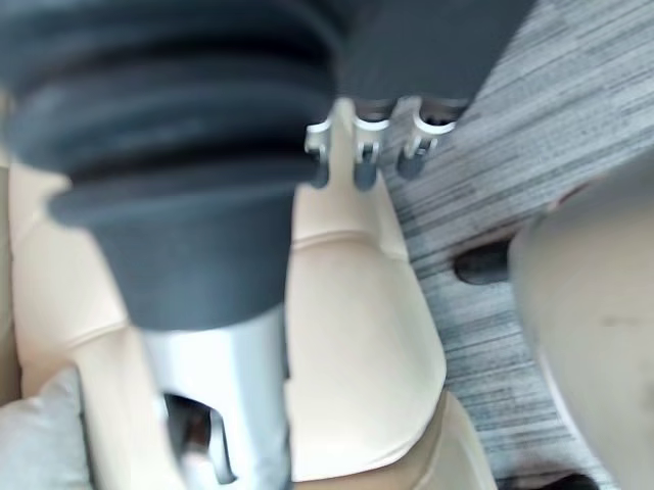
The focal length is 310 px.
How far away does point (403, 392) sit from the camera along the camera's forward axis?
0.256 metres

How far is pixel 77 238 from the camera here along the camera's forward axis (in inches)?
16.48

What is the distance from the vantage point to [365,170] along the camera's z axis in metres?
0.176

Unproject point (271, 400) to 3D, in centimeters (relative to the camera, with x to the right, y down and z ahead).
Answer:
(-1.0, 3.0, 6.5)

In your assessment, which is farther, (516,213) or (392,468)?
(516,213)

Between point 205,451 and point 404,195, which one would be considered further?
point 404,195

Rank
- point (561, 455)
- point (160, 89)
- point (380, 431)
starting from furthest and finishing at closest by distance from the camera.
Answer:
point (561, 455) → point (380, 431) → point (160, 89)

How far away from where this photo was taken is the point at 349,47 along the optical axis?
6.1cm

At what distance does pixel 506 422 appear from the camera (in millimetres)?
516

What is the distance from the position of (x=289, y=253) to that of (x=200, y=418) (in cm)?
3.9

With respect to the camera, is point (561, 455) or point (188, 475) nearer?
point (188, 475)

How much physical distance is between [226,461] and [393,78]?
0.308 feet

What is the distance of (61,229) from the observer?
0.441 metres

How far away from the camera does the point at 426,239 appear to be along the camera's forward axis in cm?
58.2

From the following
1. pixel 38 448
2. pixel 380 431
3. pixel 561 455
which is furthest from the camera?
pixel 561 455

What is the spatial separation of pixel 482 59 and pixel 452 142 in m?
0.559

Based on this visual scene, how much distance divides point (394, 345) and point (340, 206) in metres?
0.138

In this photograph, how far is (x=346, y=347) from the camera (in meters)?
0.262

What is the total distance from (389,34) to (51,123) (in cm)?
6.2

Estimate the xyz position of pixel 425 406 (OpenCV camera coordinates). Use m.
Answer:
(0.092, 0.128, 0.262)

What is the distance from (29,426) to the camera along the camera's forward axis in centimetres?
36.3

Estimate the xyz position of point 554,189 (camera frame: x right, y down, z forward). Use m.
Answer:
(0.381, -0.107, 0.496)

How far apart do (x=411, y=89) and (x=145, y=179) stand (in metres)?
0.072
